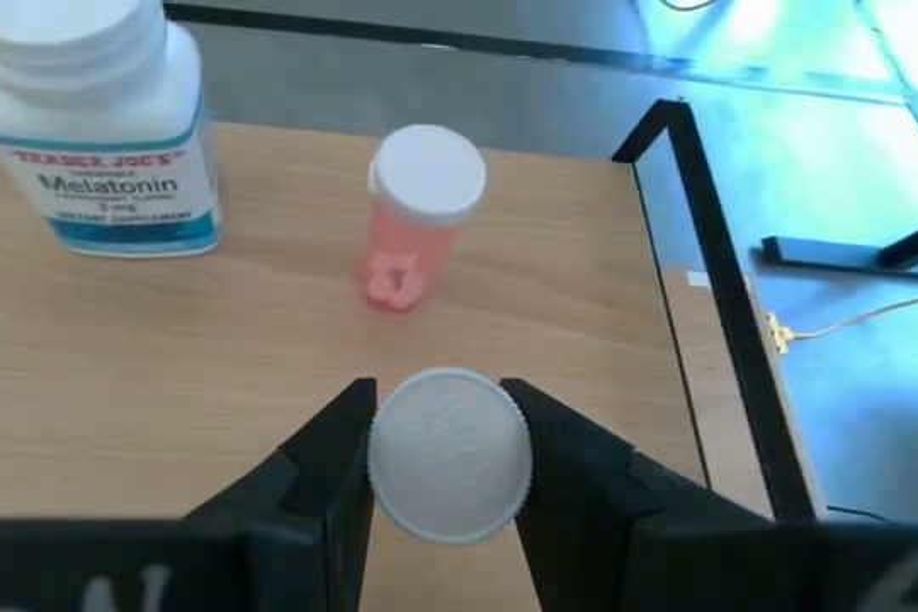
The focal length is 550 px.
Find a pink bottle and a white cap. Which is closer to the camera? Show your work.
Pink bottle: pixel (425, 172), depth ≈ 12.8 cm
White cap: pixel (449, 441), depth ≈ 8.9 cm
Compare the depths: 8.9 < 12.8
Closer: white cap
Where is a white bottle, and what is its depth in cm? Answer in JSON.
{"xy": [82, 94], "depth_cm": 12.0}
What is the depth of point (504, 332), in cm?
18.7
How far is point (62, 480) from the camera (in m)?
0.145
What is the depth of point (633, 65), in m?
1.743
